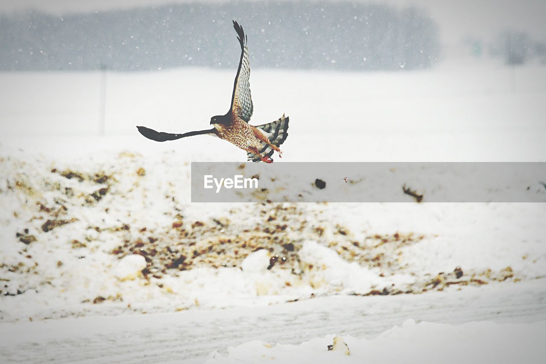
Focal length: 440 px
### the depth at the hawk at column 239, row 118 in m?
1.30 m

